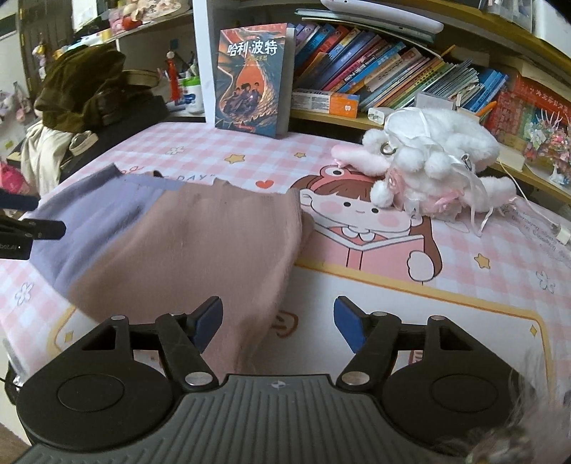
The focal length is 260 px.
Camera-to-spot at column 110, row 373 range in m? 0.050
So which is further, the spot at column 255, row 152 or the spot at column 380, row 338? spot at column 255, row 152
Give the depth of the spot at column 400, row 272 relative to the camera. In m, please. 0.244
